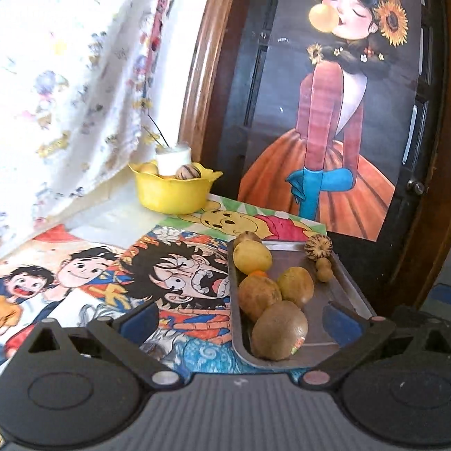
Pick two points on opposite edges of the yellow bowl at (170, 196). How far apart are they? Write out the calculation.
Physical size ≈ 16.9 cm
Opposite edges: (136, 189), (211, 188)
Apparent size = sqrt((211 - 136)^2 + (189 - 188)^2) = 75 px
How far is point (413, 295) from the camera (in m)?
0.80
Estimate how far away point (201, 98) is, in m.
0.62
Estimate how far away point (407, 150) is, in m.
0.81
